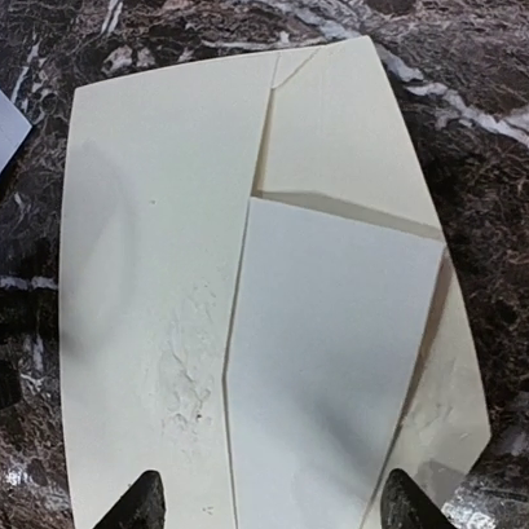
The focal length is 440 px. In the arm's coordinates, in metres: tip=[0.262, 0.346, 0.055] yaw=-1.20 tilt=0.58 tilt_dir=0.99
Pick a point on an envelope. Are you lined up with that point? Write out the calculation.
Envelope: pixel (175, 146)
Spot straight below the gripper: (315, 440)
Error right in the image ≈ -0.052 m
Error up in the image ≈ 0.095 m
Image right, in the arm's axes = (cos(yaw), sin(yaw)) = (cos(-1.20), sin(-1.20)) = (0.362, -0.932)
Image up, in the arm's axes = (-sin(yaw), cos(yaw)) = (0.932, 0.362)
Move = error right × image right + error up × image up = -0.052 × (0.362, -0.932) + 0.095 × (0.932, 0.362) = (0.070, 0.083) m
Target = tip + move = (0.262, 0.346) + (0.070, 0.083) = (0.332, 0.429) m
Length of the move = √(0.070² + 0.083²) = 0.109 m
Lined up (within 0.02 m)? 0.109 ≥ 0.02, so no
